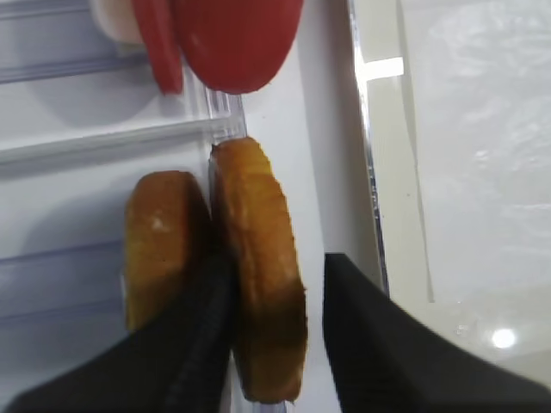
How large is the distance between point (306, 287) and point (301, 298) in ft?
0.382

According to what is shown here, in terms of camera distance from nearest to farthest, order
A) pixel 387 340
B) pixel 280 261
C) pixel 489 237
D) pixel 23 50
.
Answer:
pixel 387 340
pixel 280 261
pixel 23 50
pixel 489 237

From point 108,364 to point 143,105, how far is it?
0.160 meters

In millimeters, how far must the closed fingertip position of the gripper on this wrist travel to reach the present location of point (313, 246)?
102

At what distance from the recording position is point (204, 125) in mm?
210

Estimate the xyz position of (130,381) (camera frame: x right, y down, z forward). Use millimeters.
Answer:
(-21, 28, 60)

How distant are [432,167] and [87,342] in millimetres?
196

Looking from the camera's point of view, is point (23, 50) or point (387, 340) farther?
point (23, 50)

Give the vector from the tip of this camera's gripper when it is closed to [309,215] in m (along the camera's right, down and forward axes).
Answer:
(0.016, -0.013, 0.099)

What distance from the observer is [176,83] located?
157mm

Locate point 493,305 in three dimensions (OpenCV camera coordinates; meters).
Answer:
(0.119, 0.065, 0.232)

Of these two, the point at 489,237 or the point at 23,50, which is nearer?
the point at 23,50

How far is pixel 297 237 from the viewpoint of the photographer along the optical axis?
0.721 feet

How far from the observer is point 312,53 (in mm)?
213

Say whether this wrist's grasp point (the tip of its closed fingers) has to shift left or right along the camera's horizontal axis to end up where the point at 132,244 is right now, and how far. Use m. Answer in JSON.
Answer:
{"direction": "left", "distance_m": 0.042}

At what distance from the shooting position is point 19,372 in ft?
0.684

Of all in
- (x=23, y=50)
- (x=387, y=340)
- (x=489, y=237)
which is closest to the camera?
(x=387, y=340)

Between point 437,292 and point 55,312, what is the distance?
0.196 m

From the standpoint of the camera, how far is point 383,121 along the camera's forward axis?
0.217 m

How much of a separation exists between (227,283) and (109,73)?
0.466 feet

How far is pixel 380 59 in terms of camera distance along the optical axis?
21.4cm

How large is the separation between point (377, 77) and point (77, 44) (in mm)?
146

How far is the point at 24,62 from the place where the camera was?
19.8cm

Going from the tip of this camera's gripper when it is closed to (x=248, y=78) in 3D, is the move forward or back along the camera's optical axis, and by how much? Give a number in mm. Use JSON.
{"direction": "forward", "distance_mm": 44}

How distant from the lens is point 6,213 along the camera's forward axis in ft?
0.663

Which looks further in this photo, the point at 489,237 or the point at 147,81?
the point at 489,237

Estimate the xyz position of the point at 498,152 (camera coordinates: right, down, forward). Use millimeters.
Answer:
(118, -18, 225)
